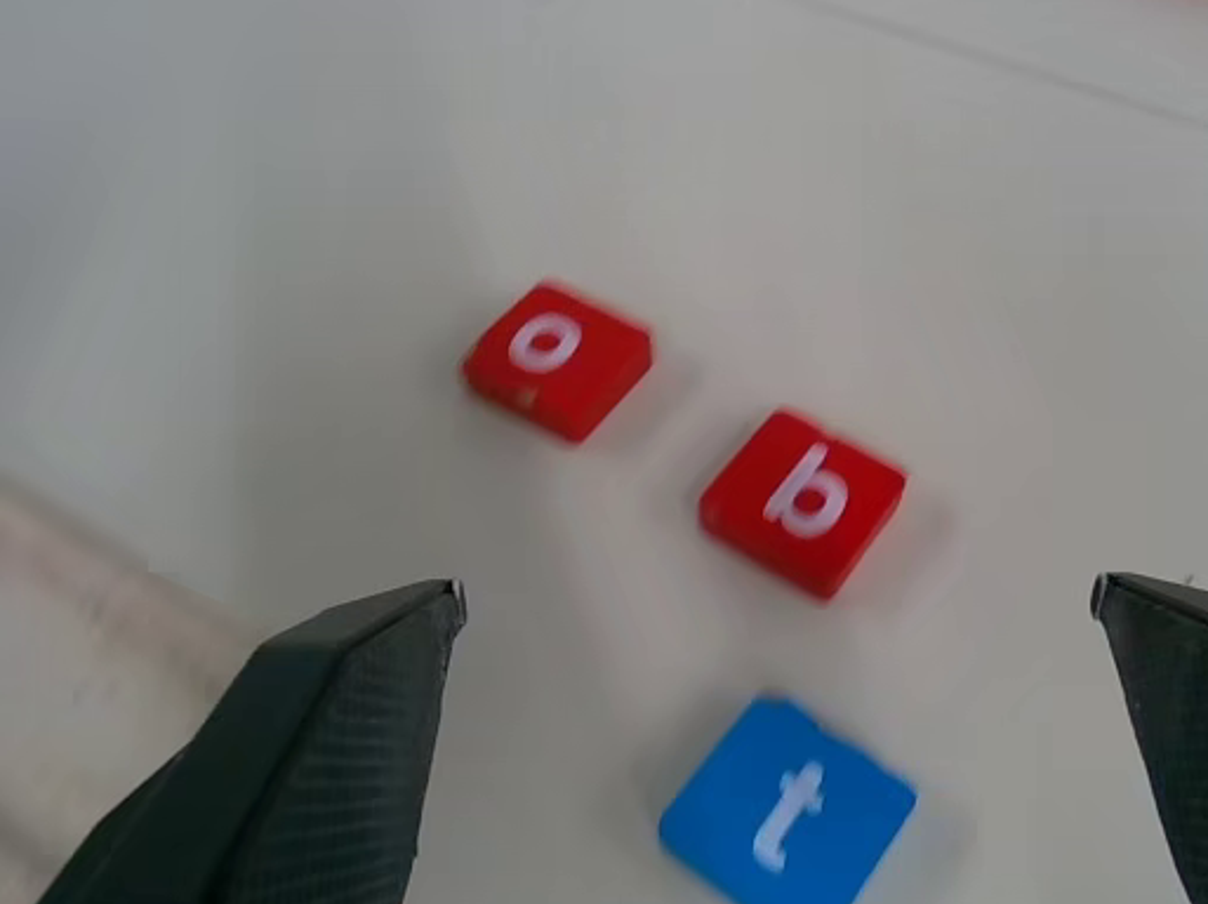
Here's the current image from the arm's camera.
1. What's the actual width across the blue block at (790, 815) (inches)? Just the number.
1.2
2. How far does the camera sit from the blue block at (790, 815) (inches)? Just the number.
5.8
